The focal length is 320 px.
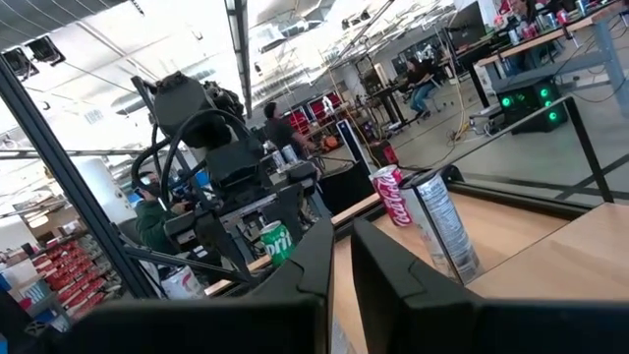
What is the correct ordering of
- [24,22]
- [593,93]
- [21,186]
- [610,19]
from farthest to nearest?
[21,186] > [593,93] > [610,19] > [24,22]

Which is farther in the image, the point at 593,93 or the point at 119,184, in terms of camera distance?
the point at 119,184

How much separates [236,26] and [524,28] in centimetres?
312.4

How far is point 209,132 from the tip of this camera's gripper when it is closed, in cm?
28.5

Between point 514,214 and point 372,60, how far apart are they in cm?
457.9

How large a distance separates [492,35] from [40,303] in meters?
6.09

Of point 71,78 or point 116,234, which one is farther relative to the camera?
point 71,78

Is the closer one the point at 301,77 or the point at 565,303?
the point at 565,303

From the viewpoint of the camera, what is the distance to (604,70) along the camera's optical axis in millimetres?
3109

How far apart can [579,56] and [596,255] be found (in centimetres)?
387.4

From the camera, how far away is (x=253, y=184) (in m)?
0.37

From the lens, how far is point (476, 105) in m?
4.35

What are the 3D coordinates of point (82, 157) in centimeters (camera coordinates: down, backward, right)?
(-25.9, -400.1, -292.5)

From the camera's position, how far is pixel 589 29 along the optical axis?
300.5 cm

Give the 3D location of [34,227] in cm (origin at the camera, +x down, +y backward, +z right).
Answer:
(61.8, -399.8, -351.9)

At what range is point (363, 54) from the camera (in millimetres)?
4694

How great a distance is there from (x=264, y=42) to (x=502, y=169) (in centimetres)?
344.6

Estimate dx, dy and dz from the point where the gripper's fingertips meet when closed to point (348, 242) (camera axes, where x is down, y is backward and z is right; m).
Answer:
(0.131, -0.645, 0.068)

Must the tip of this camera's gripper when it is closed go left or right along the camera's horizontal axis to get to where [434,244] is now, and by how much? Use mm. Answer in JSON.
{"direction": "right", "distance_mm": 144}

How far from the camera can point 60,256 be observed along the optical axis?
4.03m

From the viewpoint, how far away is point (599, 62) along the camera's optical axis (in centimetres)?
299.2

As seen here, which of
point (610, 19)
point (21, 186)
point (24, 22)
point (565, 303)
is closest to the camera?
point (565, 303)

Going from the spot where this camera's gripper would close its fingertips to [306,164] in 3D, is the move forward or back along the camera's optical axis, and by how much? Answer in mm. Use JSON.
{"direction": "forward", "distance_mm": 275}

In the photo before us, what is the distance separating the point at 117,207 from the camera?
4.17 m

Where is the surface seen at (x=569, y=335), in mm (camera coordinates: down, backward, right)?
(19, -37, 30)

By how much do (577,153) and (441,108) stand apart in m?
2.48

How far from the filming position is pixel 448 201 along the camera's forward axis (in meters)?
0.41
